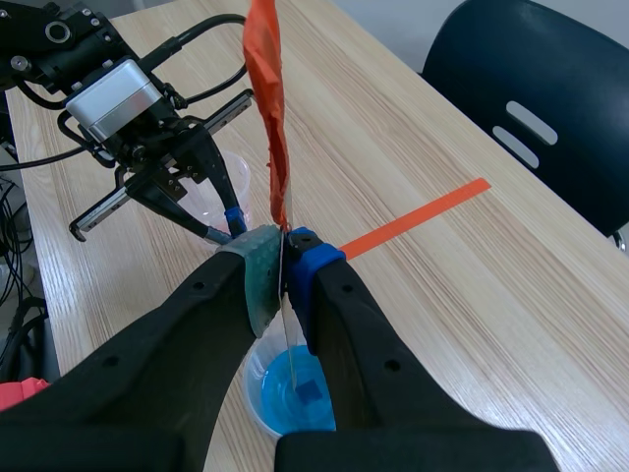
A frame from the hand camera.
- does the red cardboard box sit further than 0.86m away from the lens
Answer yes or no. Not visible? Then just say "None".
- None
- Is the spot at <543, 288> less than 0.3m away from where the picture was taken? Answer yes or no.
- No
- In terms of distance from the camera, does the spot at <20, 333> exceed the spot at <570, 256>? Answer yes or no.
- Yes
